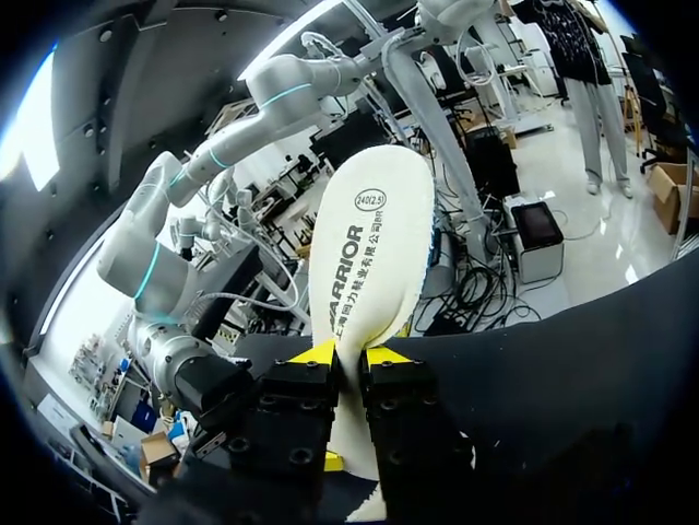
Prompt: How much distance separates the camera from the cream insole @ [367, 240]?
Response: 10.5 centimeters.

Prompt: How far away from the viewer does the spot at pixel [499, 314] sit?
Response: 83.8 centimeters.

Prompt: between the spot at pixel [208, 377] and the spot at pixel [379, 418] which is further from camera
Response: The spot at pixel [208, 377].

